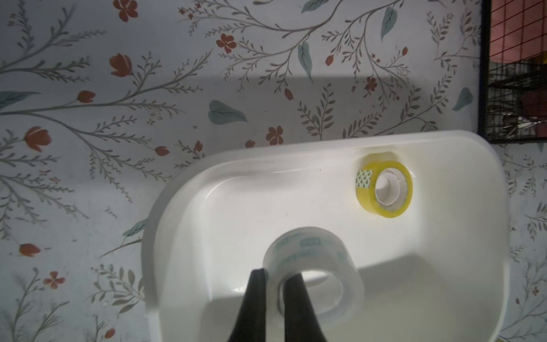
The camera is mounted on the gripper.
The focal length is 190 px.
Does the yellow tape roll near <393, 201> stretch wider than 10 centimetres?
No.
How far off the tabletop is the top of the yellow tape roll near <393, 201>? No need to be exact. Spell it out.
Two centimetres.
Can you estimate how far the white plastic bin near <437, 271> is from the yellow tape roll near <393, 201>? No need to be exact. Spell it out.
Eight centimetres.
